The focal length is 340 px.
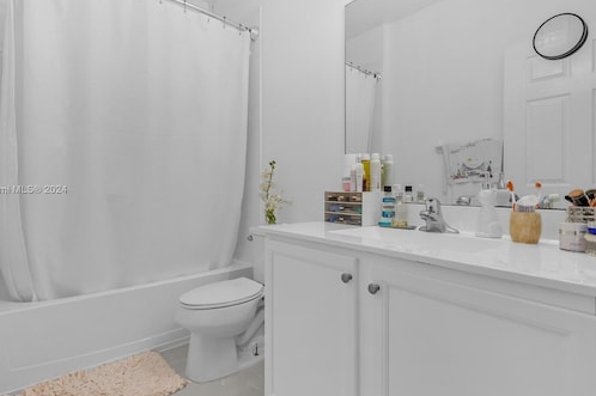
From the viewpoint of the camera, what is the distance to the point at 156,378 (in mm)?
1711

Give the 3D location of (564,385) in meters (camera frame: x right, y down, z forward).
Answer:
(0.48, 0.34, 0.62)

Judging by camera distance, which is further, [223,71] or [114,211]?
[223,71]

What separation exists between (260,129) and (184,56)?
0.66 meters

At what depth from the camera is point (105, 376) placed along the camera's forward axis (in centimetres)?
171

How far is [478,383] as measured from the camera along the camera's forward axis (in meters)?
0.75

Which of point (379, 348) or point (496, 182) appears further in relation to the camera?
point (496, 182)

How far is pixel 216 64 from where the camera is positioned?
2.26 meters

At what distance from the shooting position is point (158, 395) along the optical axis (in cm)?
158

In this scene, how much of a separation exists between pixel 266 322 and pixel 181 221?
1068 millimetres

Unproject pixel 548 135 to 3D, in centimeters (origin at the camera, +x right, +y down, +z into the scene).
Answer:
(78, -19, 106)

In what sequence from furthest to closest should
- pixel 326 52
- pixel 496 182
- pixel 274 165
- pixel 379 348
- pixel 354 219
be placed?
pixel 274 165 > pixel 326 52 > pixel 354 219 > pixel 496 182 > pixel 379 348

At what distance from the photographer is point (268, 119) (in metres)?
2.27

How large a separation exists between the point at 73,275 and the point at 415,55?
2.01 m

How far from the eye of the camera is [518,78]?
112 centimetres

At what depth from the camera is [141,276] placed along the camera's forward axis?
203cm

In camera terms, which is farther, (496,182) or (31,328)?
(31,328)

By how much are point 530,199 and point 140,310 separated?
6.45ft

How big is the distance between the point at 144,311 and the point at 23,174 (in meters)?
0.95

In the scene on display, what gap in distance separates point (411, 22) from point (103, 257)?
196 cm

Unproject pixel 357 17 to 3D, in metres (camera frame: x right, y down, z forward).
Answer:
(0.29, -0.87, 1.62)

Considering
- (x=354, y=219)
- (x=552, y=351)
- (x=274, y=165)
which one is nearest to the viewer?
(x=552, y=351)

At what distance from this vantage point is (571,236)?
2.88ft
